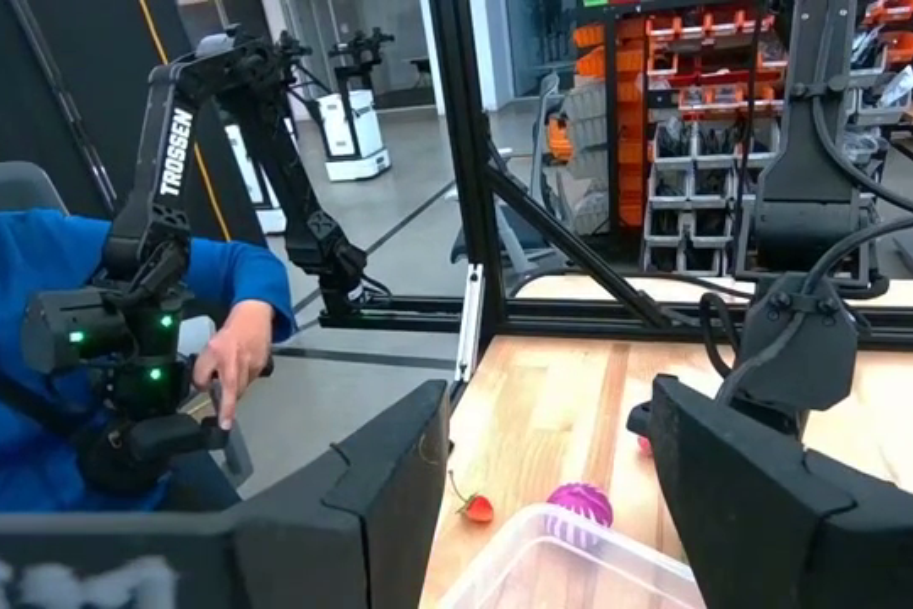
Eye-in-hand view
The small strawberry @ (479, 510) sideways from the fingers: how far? Left by 2.4 centimetres.
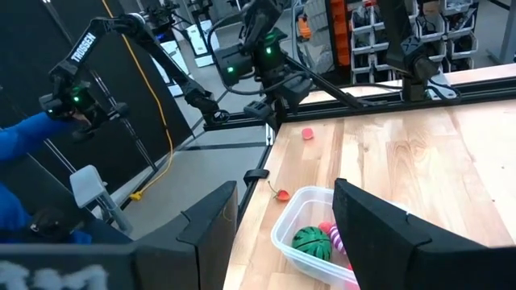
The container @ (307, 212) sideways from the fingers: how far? Right by 6.8 centimetres.
